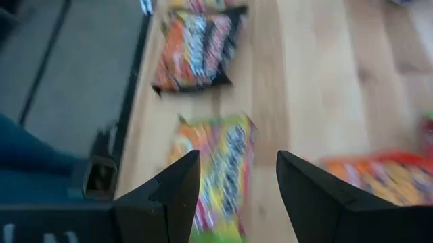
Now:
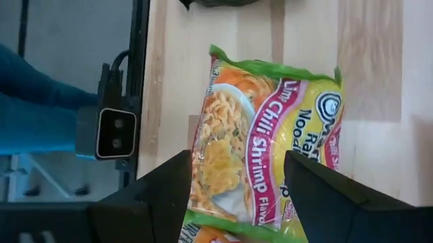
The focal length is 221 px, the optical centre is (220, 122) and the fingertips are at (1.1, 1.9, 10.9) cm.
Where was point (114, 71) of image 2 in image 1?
[104, 134]
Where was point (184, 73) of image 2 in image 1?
[154, 136]
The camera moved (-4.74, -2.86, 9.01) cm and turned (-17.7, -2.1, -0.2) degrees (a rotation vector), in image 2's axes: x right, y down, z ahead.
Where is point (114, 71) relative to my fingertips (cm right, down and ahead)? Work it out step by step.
In image 1: (104, 134)
Lens distortion: small
Without the rotation = (104, 134) rotated by (17.7, 2.1, 0.2) degrees = (111, 64)
Parallax in y = 64 - 71 = -7 px, too small to triangulate
Estimated depth ≈ 21.5 cm
Right of the camera ≈ -10.5 cm
Down from the camera ≈ -5.0 cm
From the fingertips = (right, down, depth) - fingertips = (-10.5, -5.0, 21.5) - (1.1, 1.9, 10.9) = (-11.6, -6.9, 10.6) cm
Would the fingertips close on that exact spot? no
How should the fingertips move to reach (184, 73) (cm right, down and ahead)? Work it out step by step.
In image 1: (154, 136)
Lens distortion: small
Without the rotation = (154, 136) rotated by (17.7, 2.1, 0.2) degrees = (161, 67)
Parallax in x = 161 - 184 = -23 px
Pixels from centre = 161 - 220 = -59 px
Depth = (focal length * move right - pixels from centre * move ahead) / parallax = (221 * (-4.74) - (-59) * 9.01) / (-23) = (-1047.54 - (-531.59)) / (-23) = -515.95 / (-23) = 22.4 cm
Right of the camera = (x - centre x) * depth / focal length = (184 - 220) * 22.4 / 221 = -3.6 cm
Down from the camera = (y - centre y) * depth / focal length = (73 - 122) * 22.4 / 221 = -5.0 cm
From the fingertips = (right, down, depth) - fingertips = (-3.6, -5.0, 22.4) - (1.1, 1.9, 10.9) = (-4.7, -6.9, 11.5) cm
Would the fingertips close on that exact spot? no
